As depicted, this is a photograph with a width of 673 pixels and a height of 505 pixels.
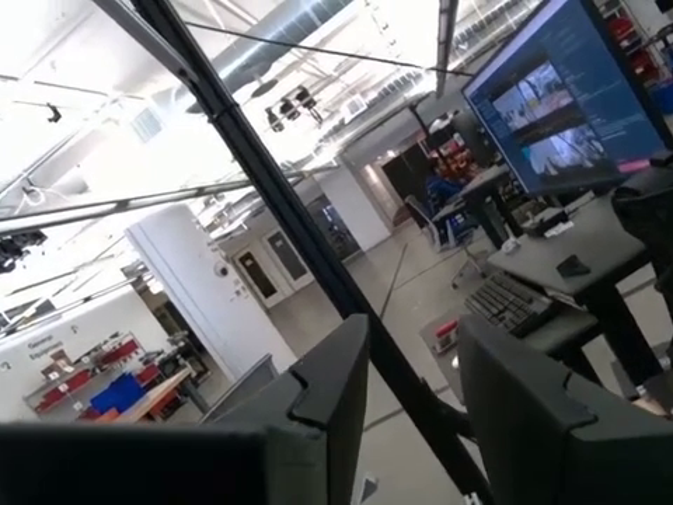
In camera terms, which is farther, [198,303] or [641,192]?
[198,303]

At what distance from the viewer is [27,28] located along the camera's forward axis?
2639 millimetres

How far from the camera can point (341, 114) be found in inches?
199.22

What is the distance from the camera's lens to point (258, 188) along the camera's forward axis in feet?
2.05

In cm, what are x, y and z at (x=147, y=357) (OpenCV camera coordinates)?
(-205.9, 114.8, 514.2)

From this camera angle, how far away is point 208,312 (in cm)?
424.0

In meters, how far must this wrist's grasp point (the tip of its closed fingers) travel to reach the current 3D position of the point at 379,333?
0.54

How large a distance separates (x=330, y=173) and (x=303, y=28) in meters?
1.94

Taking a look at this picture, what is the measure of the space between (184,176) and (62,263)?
1.81 metres

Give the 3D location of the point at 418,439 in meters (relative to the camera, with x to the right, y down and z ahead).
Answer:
(0.487, 1.108, 2.657)

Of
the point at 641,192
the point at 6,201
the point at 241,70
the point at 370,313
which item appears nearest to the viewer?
the point at 641,192

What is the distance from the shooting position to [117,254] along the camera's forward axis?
16.744 feet

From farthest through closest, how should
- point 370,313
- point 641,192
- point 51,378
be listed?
point 51,378 → point 370,313 → point 641,192

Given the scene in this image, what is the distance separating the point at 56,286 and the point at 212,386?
1963 millimetres

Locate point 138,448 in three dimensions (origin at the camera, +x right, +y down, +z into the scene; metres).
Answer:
(-0.015, 0.015, 0.036)

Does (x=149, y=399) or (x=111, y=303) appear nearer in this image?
(x=149, y=399)

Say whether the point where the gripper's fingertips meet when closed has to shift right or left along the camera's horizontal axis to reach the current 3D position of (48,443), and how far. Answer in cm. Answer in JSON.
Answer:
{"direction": "left", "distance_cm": 4.1}

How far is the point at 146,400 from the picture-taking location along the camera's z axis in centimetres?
364.5

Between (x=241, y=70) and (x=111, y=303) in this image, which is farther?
(x=111, y=303)

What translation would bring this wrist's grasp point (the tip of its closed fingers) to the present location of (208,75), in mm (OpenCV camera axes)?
(-185, -250, 498)

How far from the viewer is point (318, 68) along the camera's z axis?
15.963ft

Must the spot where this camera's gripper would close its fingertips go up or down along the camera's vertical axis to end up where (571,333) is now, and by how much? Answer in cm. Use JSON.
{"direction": "down", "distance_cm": 15.8}

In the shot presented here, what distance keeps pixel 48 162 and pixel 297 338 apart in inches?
108.54

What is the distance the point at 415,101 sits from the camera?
16.465 ft

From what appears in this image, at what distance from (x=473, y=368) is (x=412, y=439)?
9.363 ft

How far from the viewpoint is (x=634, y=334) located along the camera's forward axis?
37.26 inches

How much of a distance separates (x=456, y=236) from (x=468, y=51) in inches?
89.70
